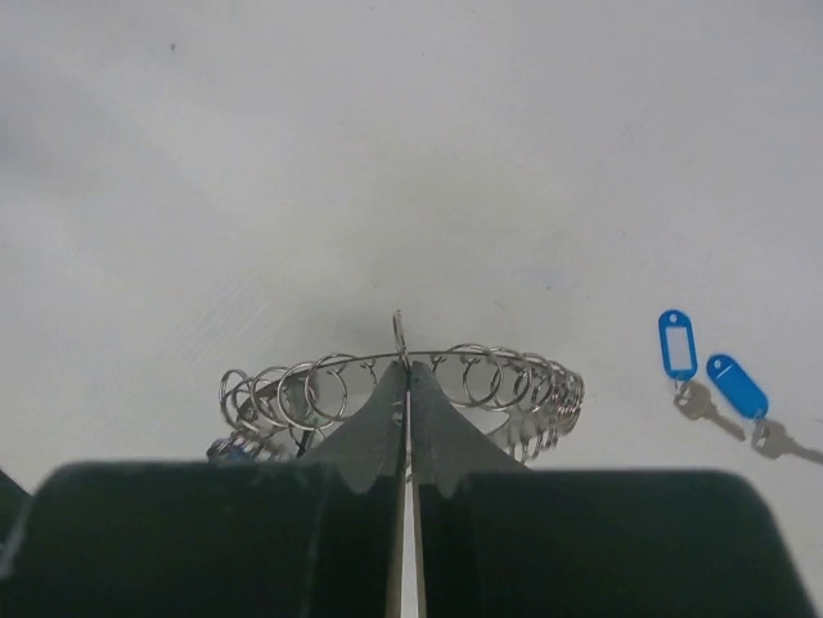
Q: The blue-tagged key @ <727, 374>: how long in centimeters?
A: 5.1 cm.
